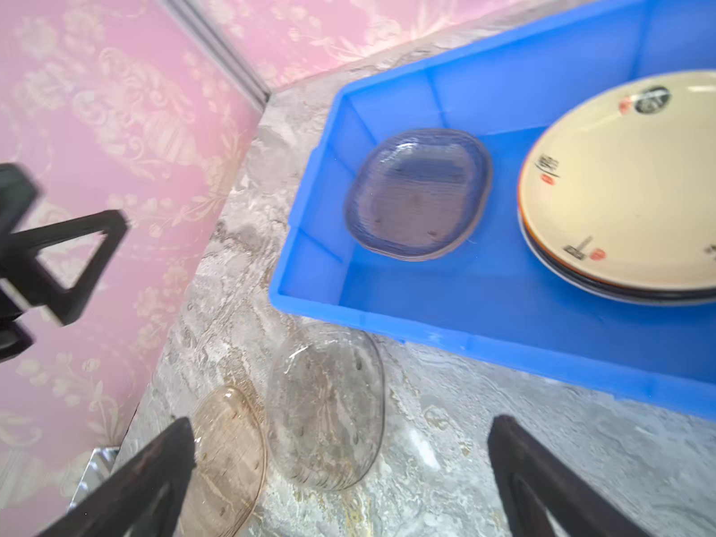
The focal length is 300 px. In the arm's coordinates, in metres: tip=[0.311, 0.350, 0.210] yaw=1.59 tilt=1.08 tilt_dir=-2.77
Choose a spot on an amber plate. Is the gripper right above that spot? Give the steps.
Amber plate: at (229, 455)
Where the gripper would land: (472, 442)
Error right in the picture ≈ -0.278 m
Error up in the picture ≈ -0.013 m
Picture right, in the arm's axes = (cos(yaw), sin(yaw)) = (cos(1.59), sin(1.59)) = (-0.019, 1.000)
Picture up, in the arm's axes = (-sin(yaw), cos(yaw)) = (-1.000, -0.019)
Move = error right · picture right + error up · picture up = -0.278 · (-0.019, 1.000) + (-0.013) · (-1.000, -0.019) = (0.018, -0.278) m
New position = tip + move = (0.311, 0.350) + (0.018, -0.278) = (0.329, 0.072) m
Distance to move = √(0.018² + (-0.278)²) = 0.279 m
Lined up (within 0.02 m)? 0.279 ≥ 0.02, so no
